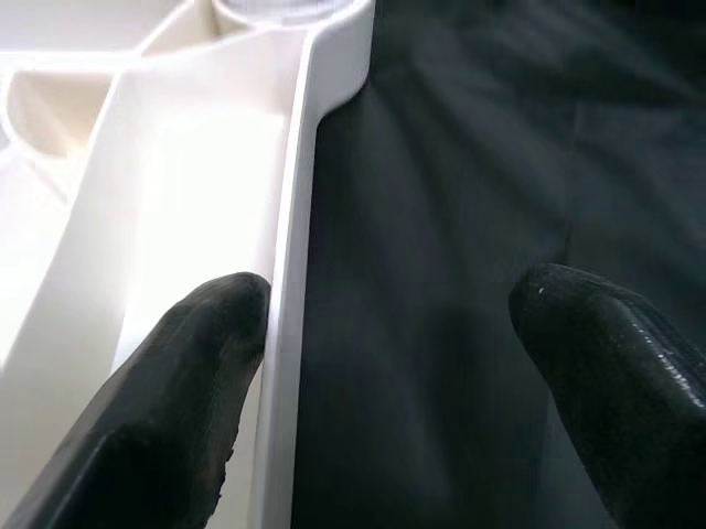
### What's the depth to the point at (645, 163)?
Around 5.9 inches.

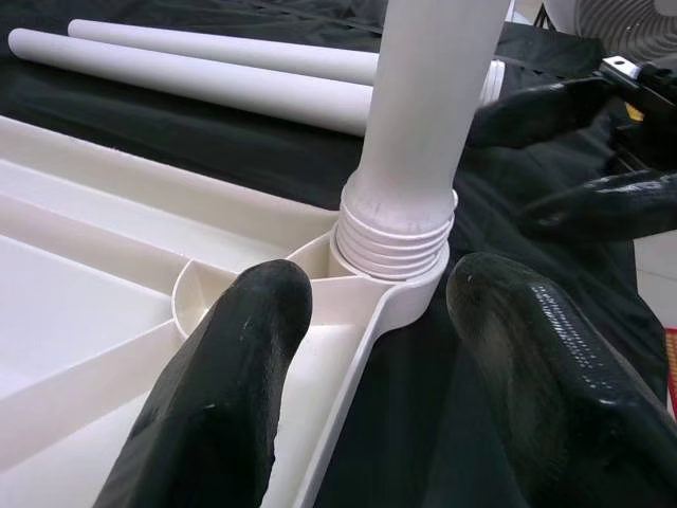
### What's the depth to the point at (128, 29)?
Around 12.7 inches.

